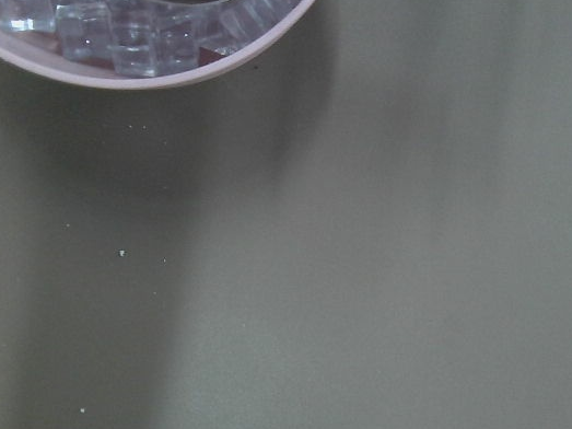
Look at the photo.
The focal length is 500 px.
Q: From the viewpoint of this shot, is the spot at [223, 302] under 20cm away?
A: nope
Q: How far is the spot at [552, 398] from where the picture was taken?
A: approx. 31.0cm
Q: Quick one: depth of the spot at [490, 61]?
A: approx. 29.8cm
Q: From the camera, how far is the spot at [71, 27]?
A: approx. 24.8cm
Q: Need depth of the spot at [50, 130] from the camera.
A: approx. 30.0cm
